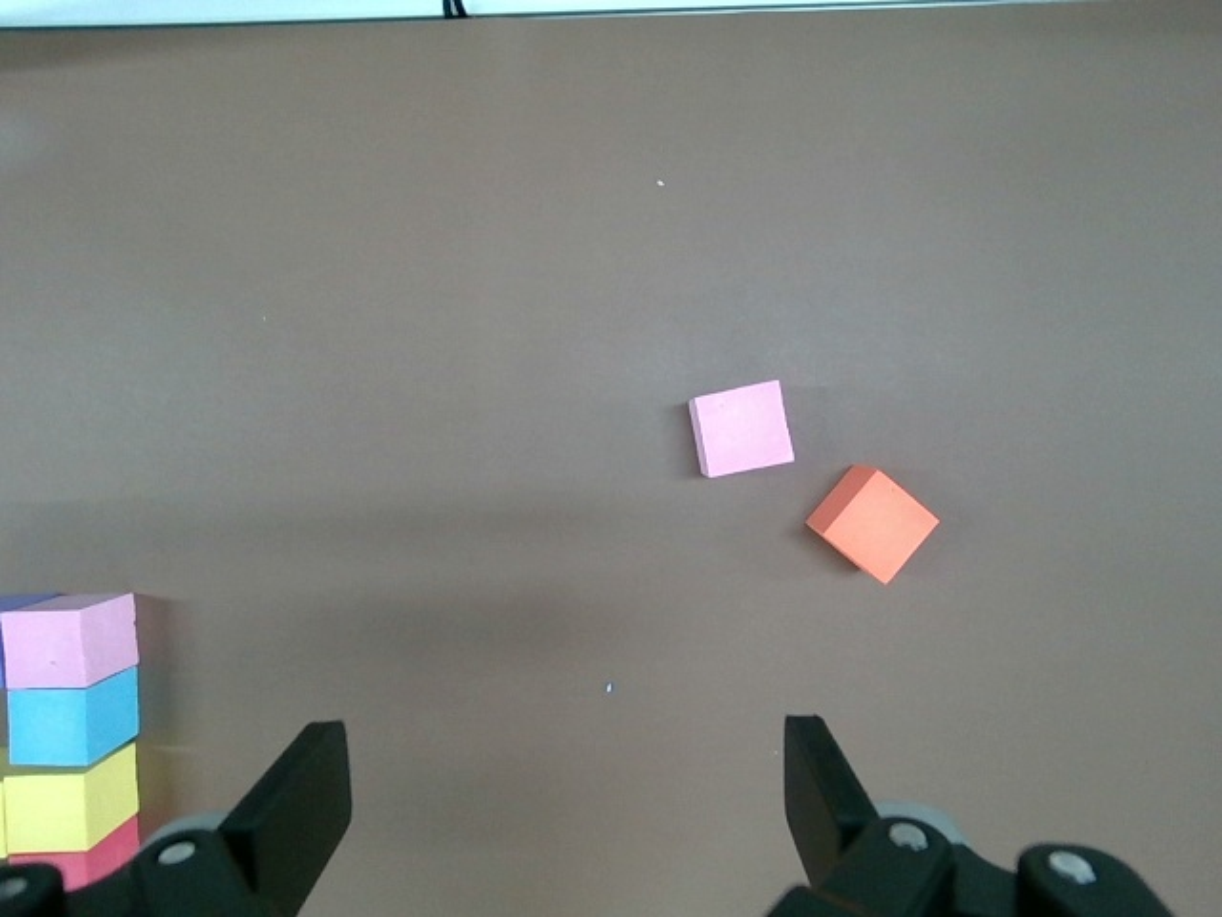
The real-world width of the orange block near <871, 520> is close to 76 millimetres.
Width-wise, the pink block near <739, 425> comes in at 65 millimetres.
